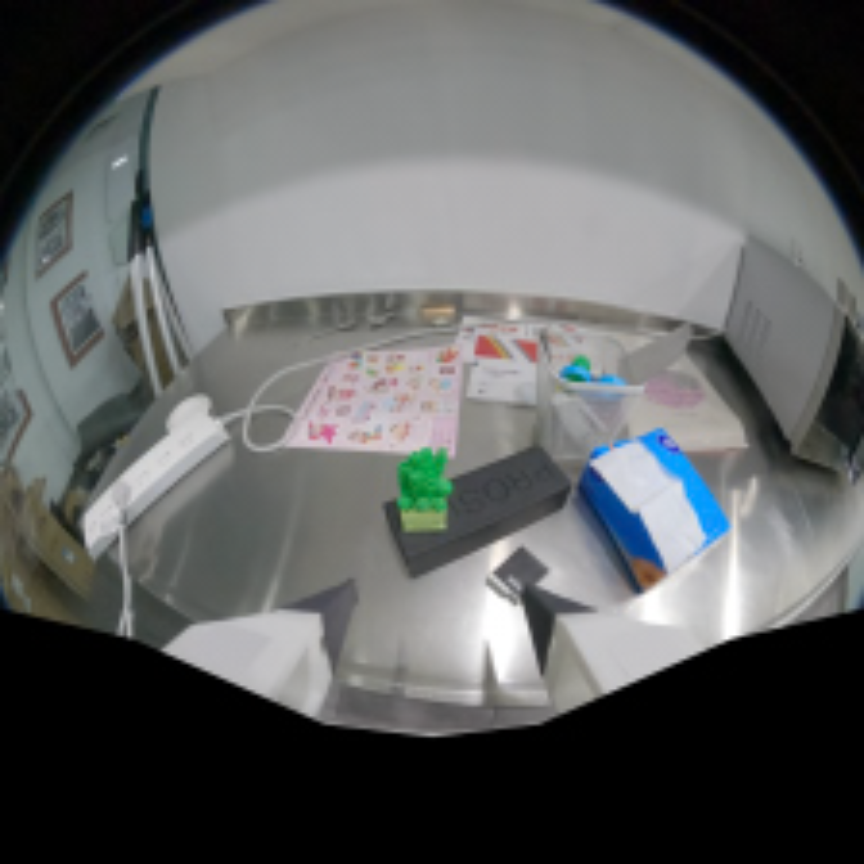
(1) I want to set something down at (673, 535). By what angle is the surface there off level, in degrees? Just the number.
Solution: 7
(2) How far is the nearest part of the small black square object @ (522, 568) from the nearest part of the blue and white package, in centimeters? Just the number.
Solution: 6.9
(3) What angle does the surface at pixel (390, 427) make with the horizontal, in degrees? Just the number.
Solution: 2
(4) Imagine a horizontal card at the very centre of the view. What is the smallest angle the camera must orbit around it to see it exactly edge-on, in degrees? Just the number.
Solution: 45
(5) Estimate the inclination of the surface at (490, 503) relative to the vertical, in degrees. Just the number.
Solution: 88
